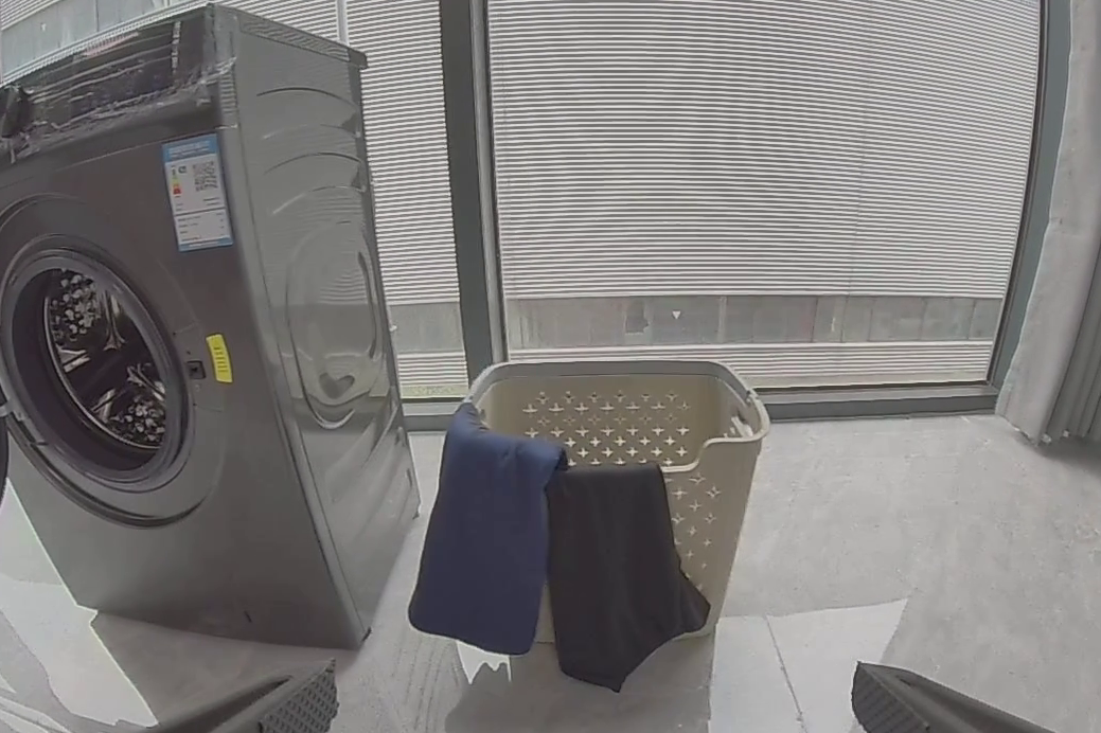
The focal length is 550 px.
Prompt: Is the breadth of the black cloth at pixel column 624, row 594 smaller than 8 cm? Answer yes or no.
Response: no

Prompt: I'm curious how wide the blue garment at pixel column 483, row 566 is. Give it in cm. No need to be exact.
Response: 14

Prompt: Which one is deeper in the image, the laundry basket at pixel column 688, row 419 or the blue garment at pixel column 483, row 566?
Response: laundry basket

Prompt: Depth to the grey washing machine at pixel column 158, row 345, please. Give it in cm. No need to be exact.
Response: 53

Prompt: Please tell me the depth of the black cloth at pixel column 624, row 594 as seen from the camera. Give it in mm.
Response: 638

